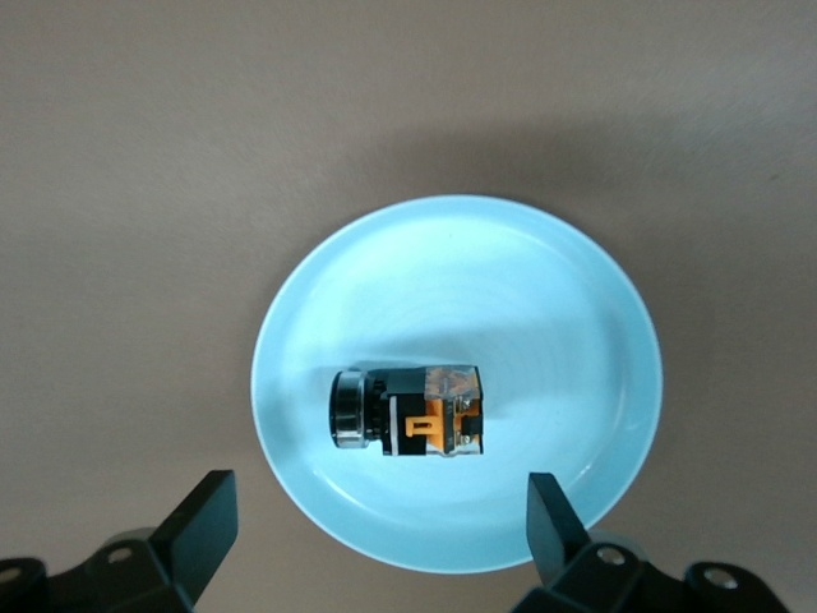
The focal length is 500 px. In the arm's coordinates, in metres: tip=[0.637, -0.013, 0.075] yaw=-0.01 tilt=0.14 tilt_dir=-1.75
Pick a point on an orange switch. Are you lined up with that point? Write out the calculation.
Orange switch: pixel (411, 411)
Where the gripper would land: (390, 436)
Error right in the image: about 0.009 m
Error up in the image: about 0.010 m
Image right, in the arm's axes = (cos(yaw), sin(yaw)) = (cos(-0.01), sin(-0.01)) = (1.000, -0.010)
Image up, in the arm's axes = (-sin(yaw), cos(yaw)) = (0.010, 1.000)
Move = error right * image right + error up * image up = 0.009 * (1.000, -0.010) + 0.010 * (0.010, 1.000) = (0.009, 0.010) m
New position = tip + move = (0.637, -0.013) + (0.009, 0.010) = (0.646, -0.003) m
Distance to move = sqrt(0.009^2 + 0.010^2) = 0.013 m
Lined up (within 0.02 m)? 0.013 < 0.02, so yes
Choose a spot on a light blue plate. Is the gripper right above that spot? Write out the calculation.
Light blue plate: pixel (460, 281)
Where the gripper would land: (390, 436)
Error right in the image: about 0.031 m
Error up in the image: about 0.061 m
Image right, in the arm's axes = (cos(yaw), sin(yaw)) = (cos(-0.01), sin(-0.01)) = (1.000, -0.010)
Image up, in the arm's axes = (-sin(yaw), cos(yaw)) = (0.010, 1.000)
Move = error right * image right + error up * image up = 0.031 * (1.000, -0.010) + 0.061 * (0.010, 1.000) = (0.032, 0.061) m
New position = tip + move = (0.637, -0.013) + (0.032, 0.061) = (0.669, 0.048) m
Distance to move = sqrt(0.032^2 + 0.061^2) = 0.069 m
Lined up (within 0.02 m)? 0.069 >= 0.02, so no
